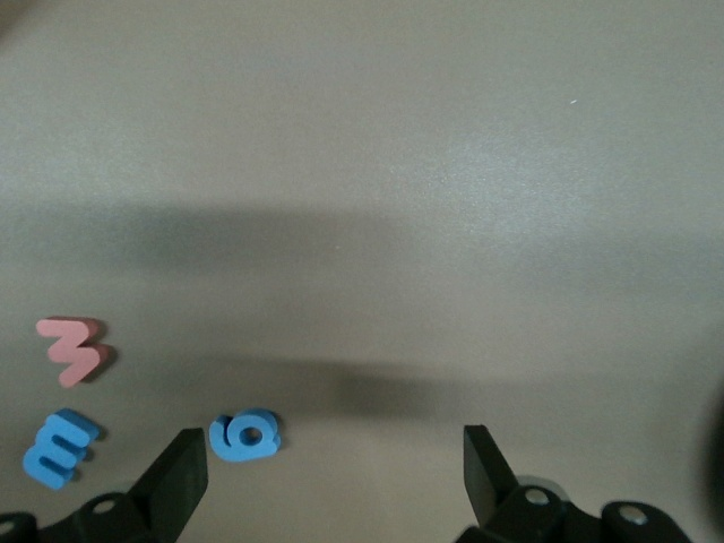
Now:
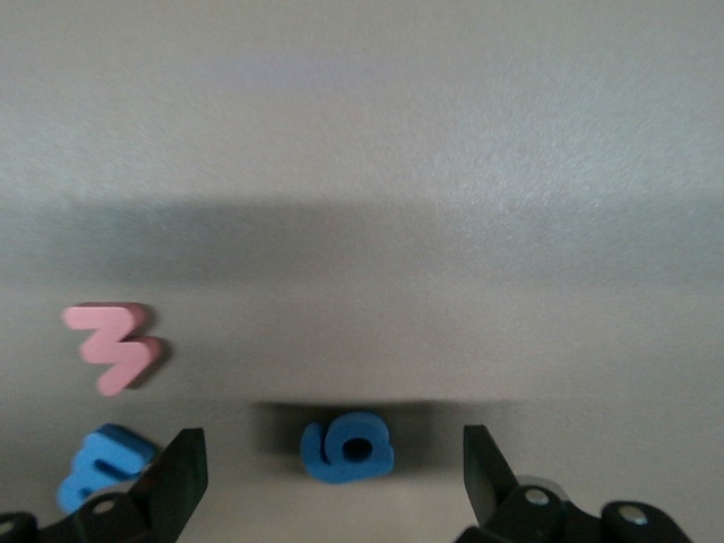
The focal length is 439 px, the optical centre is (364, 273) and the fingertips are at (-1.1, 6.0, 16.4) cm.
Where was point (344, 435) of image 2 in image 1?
[242, 425]
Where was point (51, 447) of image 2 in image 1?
[19, 424]
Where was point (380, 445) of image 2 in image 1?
[269, 433]
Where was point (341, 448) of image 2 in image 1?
[239, 434]
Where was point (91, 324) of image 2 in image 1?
[56, 333]
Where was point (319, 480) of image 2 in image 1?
[223, 457]
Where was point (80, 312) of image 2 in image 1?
[49, 324]
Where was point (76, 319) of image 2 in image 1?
[45, 329]
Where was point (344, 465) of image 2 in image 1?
[241, 447]
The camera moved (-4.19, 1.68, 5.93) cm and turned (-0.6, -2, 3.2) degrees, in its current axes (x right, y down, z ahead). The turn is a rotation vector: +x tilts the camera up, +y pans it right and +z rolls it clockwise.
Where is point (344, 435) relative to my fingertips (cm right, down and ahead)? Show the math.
Match in image 1: (242, 425)
Lens distortion: small
With the camera's turn undone = (242, 425) rotated by (0.6, 2, -3.2) degrees = (267, 425)
Parallax in x = 267 − 344 = -77 px
Pixels from centre = 267 − 364 = -97 px
Depth = (focal length × move right − pixels from centre × move ahead) / parallax = (439 × (-4.19) − (-97) × 5.93) / (-77) = (-1839.41 − (-575.21)) / (-77) = -1264.2 / (-77) = 16.4 cm
Right of the camera = (x − centre x) × depth / focal length = (344 − 364) × 16.4 / 439 = -0.7 cm
Down from the camera = (y − centre y) × depth / focal length = (435 − 273) × 16.4 / 439 = 6.1 cm
From the fingertips = (right, down, depth) − fingertips = (-0.7, 6.1, 16.4) − (-1.1, 6.0, 16.4) = (0.4, 0.1, 0.0) cm
Is that point where the fingertips would close? yes
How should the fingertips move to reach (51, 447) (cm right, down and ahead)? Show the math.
Match in image 1: (19, 424)
Lens distortion: small, but there's too little parallax to triangulate reliably
Depth by eye ≈ 17.3 cm
Right of the camera ≈ -12.5 cm
Down from the camera ≈ 7.0 cm
From the fingertips = (right, down, depth) − fingertips = (-12.5, 7.0, 17.3) − (-1.1, 6.0, 16.4) = (-11.4, 1.0, 0.9) cm
Is that point where the fingertips would close? no
